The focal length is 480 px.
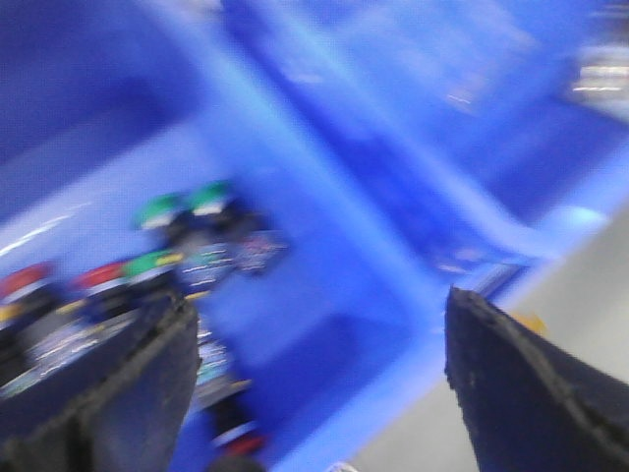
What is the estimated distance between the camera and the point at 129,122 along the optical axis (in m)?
0.420

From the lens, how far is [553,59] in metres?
0.499

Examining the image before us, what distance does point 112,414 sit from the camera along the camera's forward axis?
73 mm

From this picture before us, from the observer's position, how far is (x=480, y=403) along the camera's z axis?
9.6cm

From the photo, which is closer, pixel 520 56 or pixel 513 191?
pixel 513 191

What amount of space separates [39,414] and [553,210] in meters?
0.247

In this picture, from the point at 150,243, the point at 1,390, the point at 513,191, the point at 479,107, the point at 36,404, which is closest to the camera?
the point at 36,404

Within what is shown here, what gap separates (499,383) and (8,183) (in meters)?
0.416

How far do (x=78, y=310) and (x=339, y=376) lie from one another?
19.4 cm

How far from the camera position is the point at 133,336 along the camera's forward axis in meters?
0.087

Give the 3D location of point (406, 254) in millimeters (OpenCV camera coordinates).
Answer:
(44, 19, 232)

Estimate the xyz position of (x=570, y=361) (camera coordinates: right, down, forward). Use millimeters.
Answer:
(41, 24, 78)

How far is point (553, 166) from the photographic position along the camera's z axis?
0.451 metres

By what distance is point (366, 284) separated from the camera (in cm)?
27.6

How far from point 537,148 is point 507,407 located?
425 millimetres

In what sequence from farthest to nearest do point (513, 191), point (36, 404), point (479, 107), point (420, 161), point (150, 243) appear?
point (479, 107)
point (513, 191)
point (150, 243)
point (420, 161)
point (36, 404)

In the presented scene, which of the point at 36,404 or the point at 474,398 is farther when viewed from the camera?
the point at 474,398

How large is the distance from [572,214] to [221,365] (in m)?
0.236

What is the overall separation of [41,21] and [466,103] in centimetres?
35.9

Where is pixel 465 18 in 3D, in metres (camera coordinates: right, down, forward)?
(0.155, -0.202, 0.501)

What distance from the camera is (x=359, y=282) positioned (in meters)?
0.285

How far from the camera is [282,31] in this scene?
0.283m

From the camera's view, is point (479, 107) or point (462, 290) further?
point (479, 107)
